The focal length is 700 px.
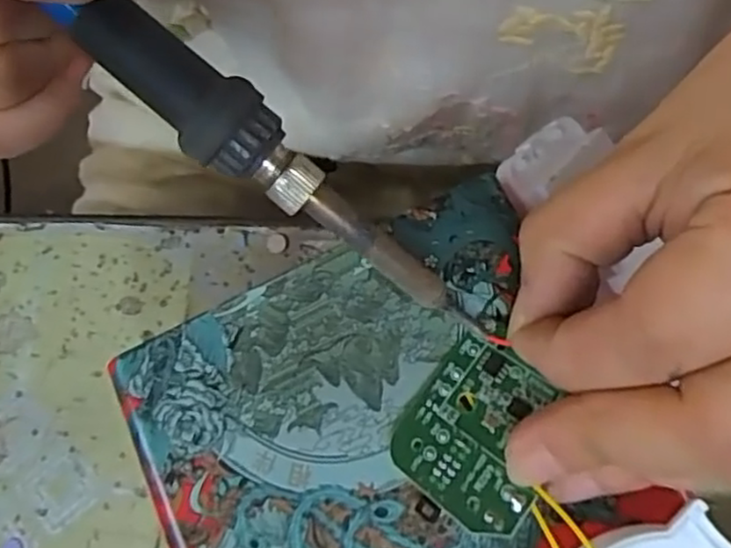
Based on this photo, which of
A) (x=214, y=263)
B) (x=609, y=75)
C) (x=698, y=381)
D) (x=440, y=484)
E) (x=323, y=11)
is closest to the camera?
(x=698, y=381)

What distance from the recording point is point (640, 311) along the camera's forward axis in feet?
0.449

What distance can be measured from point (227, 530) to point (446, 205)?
0.097 m

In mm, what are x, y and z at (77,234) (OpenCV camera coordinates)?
(-122, -18, 290)

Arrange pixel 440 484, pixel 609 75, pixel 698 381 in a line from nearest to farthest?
pixel 698 381 < pixel 440 484 < pixel 609 75

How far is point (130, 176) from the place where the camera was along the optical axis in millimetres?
424

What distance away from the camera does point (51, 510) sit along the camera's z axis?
0.275m

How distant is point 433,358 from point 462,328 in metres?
0.011

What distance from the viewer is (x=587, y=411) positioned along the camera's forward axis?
0.149m

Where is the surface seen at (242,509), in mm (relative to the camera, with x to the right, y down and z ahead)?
(-30, 54, 180)

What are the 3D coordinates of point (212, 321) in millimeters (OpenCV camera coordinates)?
(-41, 11, 188)

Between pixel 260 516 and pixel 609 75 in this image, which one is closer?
pixel 260 516

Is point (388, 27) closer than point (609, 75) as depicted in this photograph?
Yes

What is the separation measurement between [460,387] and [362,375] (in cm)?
2.5

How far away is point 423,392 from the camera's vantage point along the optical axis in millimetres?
181

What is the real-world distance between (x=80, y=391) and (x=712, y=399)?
231mm

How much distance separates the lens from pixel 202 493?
18.1 centimetres

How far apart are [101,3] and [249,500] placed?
123 mm

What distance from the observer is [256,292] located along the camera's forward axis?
189mm

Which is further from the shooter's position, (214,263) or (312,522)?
(214,263)

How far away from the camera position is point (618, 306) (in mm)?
141

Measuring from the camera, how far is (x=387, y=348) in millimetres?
186
